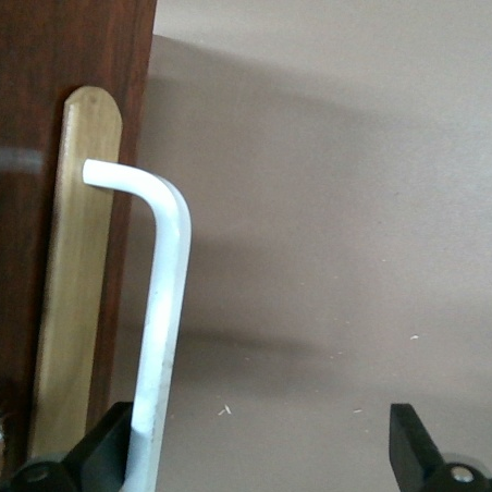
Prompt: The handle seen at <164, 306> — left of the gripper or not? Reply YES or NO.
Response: YES

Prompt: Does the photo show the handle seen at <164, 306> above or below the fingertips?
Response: above

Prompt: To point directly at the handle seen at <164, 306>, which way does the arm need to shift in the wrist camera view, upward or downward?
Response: up

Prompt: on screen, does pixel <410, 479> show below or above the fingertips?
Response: below

